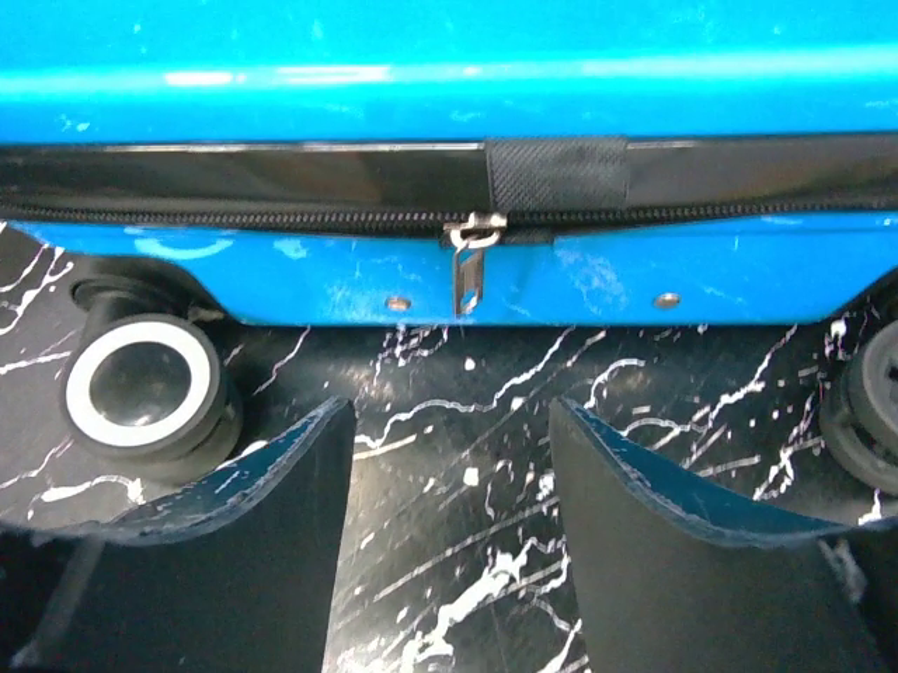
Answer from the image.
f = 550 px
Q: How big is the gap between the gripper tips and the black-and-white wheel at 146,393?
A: 115 millimeters
